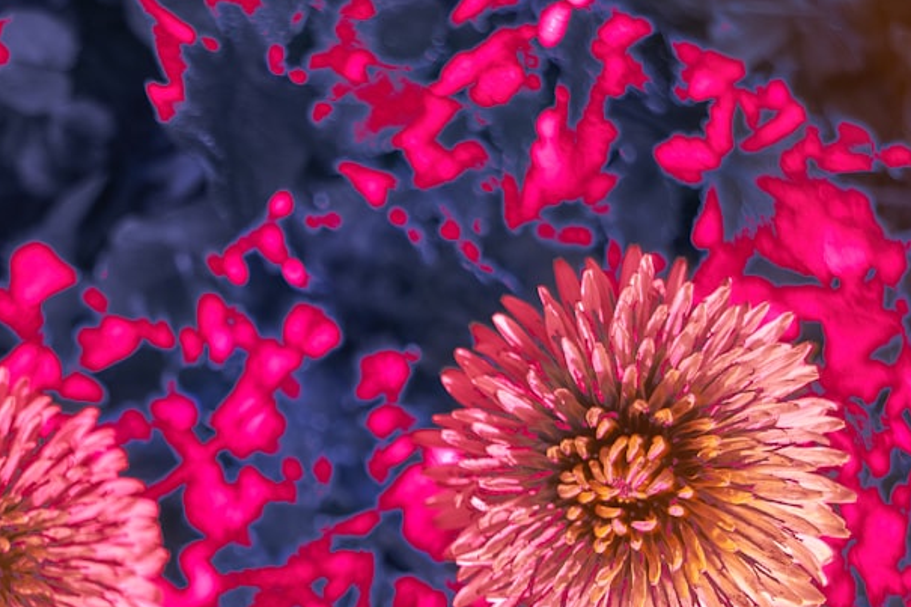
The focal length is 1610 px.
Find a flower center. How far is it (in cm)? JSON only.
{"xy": [618, 481], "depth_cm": 15.1}
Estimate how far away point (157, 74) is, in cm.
15.7
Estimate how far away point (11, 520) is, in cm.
15.2
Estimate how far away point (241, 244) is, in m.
0.152
